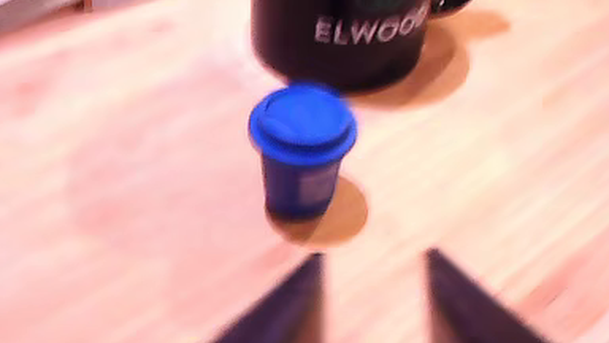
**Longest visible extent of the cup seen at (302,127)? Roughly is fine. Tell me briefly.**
Looks like 47 millimeters.

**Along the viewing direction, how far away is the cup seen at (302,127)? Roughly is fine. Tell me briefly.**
232 millimeters from the camera.

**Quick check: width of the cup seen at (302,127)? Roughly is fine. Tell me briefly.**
Maybe 31 millimeters.

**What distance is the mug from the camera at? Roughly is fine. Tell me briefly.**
Estimated at 279 millimeters.

